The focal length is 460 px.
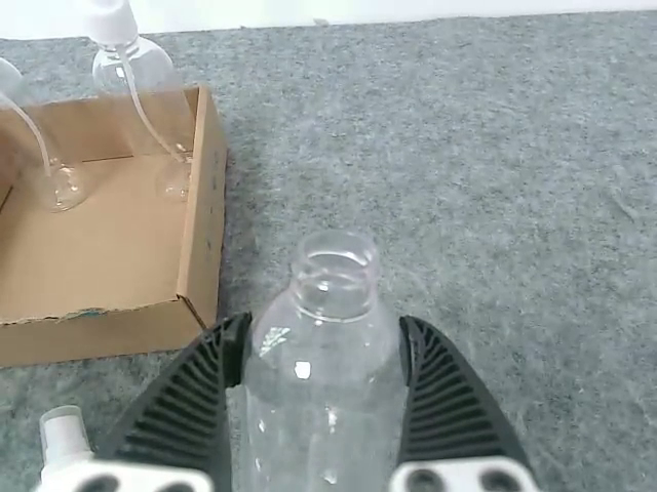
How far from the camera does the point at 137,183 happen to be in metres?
0.326

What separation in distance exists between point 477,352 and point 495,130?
0.174 m

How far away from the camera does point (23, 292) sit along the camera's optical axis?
28.0 centimetres

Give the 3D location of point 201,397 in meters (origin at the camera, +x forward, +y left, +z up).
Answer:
(0.096, 0.028, -0.031)

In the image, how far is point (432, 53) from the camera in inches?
15.46

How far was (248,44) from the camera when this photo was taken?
41.4cm

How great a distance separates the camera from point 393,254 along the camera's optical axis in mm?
282

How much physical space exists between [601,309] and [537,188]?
0.090m

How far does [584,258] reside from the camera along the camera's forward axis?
0.909 feet

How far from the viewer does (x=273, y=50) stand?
40.7 centimetres

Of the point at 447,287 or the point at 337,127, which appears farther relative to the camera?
the point at 337,127

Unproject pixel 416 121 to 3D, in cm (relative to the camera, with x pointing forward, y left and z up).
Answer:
(34.8, -5.9, 9.4)

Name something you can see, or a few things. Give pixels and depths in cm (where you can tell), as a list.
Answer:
- box (113, 257): 29.2 cm
- clear bottle (329, 337)

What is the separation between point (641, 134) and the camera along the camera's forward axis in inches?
13.27

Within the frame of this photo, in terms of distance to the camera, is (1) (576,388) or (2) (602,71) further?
(2) (602,71)

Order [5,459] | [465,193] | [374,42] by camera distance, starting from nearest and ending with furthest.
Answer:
[5,459]
[465,193]
[374,42]

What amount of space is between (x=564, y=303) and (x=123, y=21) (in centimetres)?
28.1

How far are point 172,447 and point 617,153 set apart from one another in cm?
34.8
